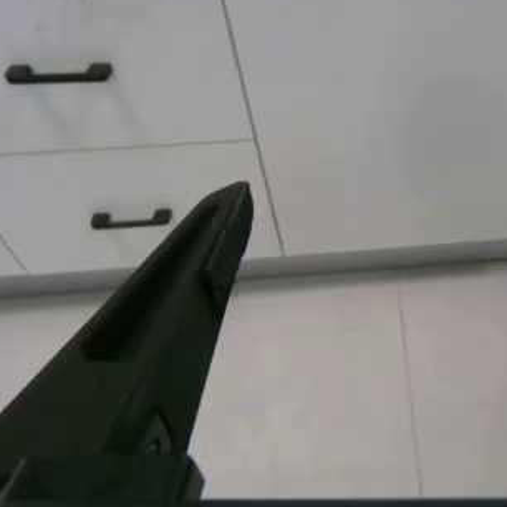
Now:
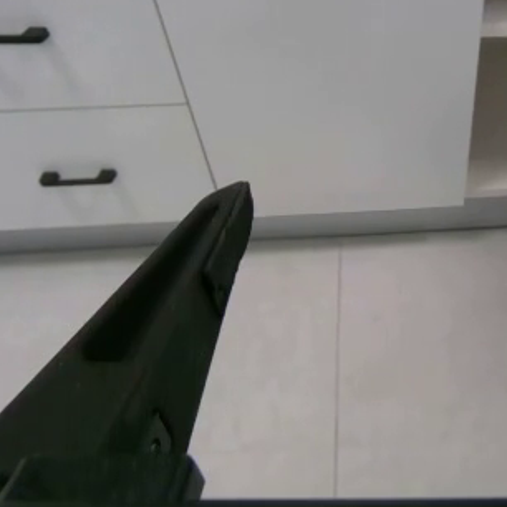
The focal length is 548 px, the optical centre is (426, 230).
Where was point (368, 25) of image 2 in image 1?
[456, 55]
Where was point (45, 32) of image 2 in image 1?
[109, 69]
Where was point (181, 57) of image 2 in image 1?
[254, 91]
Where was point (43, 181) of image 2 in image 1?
[94, 223]
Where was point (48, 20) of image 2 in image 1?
[113, 56]
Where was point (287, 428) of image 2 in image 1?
[367, 484]
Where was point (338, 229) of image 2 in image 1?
[396, 261]
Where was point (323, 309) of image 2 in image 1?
[390, 348]
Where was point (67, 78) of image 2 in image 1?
[128, 116]
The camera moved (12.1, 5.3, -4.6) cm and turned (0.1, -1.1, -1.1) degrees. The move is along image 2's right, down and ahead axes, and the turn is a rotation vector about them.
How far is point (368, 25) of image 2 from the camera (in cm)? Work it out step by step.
Match in image 1: (456, 55)
Lens distortion: small
Corrected for the turn = (456, 55) rotated by (-0.1, 1.1, 1.1) degrees = (470, 57)
Parallax in x = 470 − 368 = 102 px
Pixels from centre = 470 − 426 = 44 px
Depth = (focal length × move right − pixels from centre × move ahead) / parallax = (548 × 12.1 − 44 × (-4.6)) / 102 = (6630.8 − (-202.4)) / 102 = 6833.2 / 102 = 67.0 cm
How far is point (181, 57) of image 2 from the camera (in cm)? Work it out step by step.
Match in image 1: (254, 91)
Lens distortion: small
Corrected for the turn = (254, 91) rotated by (-0.1, 1.1, 1.1) degrees = (268, 90)
Parallax in x = 268 − 181 = 87 px
Pixels from centre = 268 − 426 = -158 px
Depth = (focal length × move right − pixels from centre × move ahead) / parallax = (548 × 12.1 − (-158) × (-4.6)) / 87 = (6630.8 − 726.8) / 87 = 5904 / 87 = 67.9 cm
